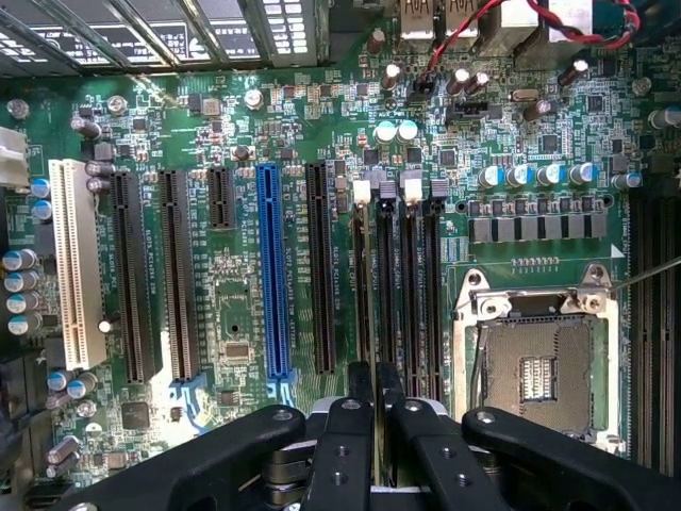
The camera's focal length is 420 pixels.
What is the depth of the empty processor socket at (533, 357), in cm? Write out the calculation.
True span ≈ 8.0 cm
Endpoints: (452, 342), (618, 374)
Span in the image = √((618 - 452)² + (374 - 342)²) = 169 px
Distance = focal length × true span / span in the image = 420 × 8.0 / 169 = 19.9 cm
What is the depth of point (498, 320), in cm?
18.7
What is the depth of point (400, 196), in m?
0.183
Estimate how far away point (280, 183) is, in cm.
18.1
